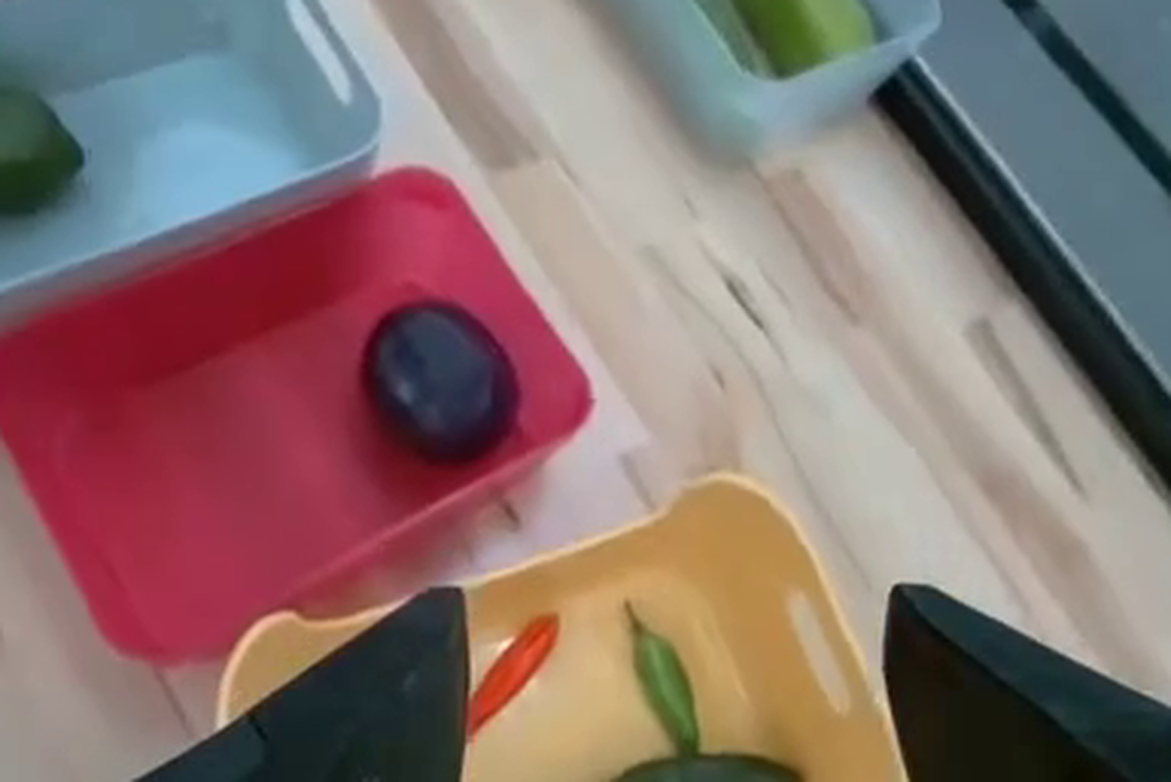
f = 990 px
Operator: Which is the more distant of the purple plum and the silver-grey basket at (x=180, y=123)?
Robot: The silver-grey basket
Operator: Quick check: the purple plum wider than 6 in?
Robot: No
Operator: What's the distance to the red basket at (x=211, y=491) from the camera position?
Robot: About 15.3 in
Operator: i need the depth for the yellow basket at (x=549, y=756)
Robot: About 14.9 in
